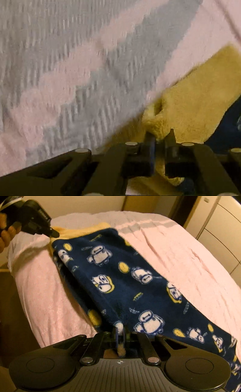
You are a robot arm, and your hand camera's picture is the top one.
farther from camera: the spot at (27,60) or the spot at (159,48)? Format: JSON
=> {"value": "spot at (159,48)"}
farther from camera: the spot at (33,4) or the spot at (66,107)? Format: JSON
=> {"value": "spot at (33,4)"}
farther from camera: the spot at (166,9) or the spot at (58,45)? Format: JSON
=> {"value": "spot at (166,9)"}
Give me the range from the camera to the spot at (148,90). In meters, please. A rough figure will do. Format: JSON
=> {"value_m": 0.25}
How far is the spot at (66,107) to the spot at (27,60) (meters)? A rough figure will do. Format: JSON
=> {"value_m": 0.06}
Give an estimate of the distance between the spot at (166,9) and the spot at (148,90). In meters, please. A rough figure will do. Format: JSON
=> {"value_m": 0.19}
